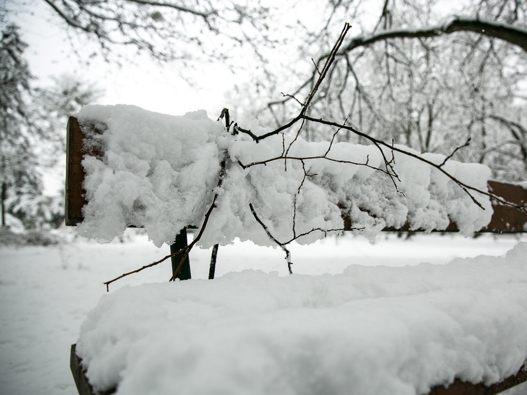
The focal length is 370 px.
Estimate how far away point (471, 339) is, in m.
0.65
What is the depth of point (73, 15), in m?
3.27
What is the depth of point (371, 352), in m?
0.55
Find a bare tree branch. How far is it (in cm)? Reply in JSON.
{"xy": [488, 31], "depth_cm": 270.4}
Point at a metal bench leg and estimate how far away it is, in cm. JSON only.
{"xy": [179, 257], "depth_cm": 102.8}
